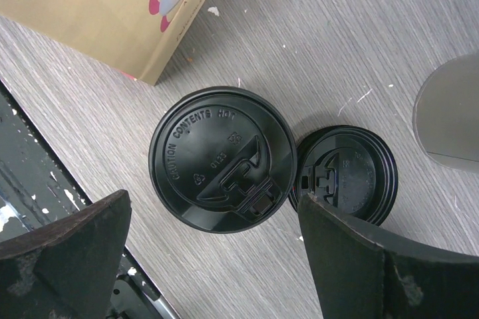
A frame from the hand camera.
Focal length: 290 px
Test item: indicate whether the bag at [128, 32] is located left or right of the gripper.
left
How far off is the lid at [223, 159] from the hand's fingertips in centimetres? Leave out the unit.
2.5
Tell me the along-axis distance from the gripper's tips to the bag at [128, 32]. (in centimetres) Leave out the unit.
5.2
